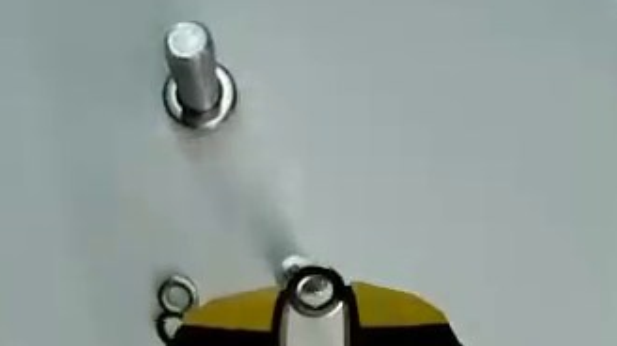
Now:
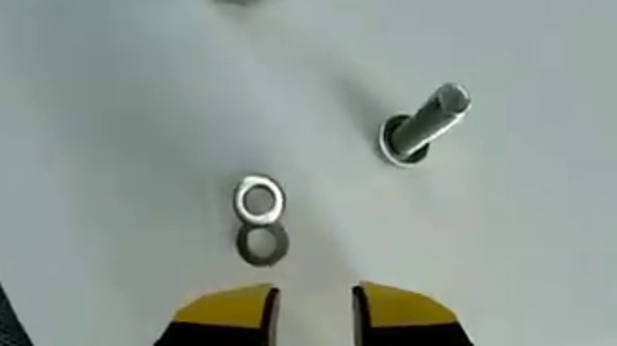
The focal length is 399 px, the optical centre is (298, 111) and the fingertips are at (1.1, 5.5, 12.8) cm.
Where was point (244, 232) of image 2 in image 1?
[163, 317]
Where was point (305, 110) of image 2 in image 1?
[229, 236]
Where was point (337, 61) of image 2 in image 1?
[265, 204]
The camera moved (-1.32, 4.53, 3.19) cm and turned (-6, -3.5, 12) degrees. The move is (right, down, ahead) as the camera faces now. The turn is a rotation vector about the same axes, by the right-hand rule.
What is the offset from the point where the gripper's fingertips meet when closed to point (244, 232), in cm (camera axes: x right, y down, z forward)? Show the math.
In image 1: (163, 317)
Lens distortion: too large to triangulate
Depth ≈ 14.2 cm
Right of the camera ≈ -2.0 cm
Down from the camera ≈ 4.5 cm
From the fingertips = (right, down, depth) - fingertips = (-2.0, 4.5, 14.2) - (1.1, 5.5, 12.8) = (-3.1, -1.0, 1.4) cm
Between the fingers? maybe
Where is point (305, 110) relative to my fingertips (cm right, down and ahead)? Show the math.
In image 1: (229, 236)
Lens distortion: too large to triangulate
Depth ≈ 15.5 cm
Right of the camera = (x - centre x) · depth / focal length = (305 - 298) · 15.5 / 399 = 0.3 cm
Down from the camera = (y - centre y) · depth / focal length = (110 - 111) · 15.5 / 399 = 0.0 cm
From the fingertips = (right, down, depth) - fingertips = (0.3, 0.0, 15.5) - (1.1, 5.5, 12.8) = (-0.8, -5.5, 2.7) cm
Between the fingers? no
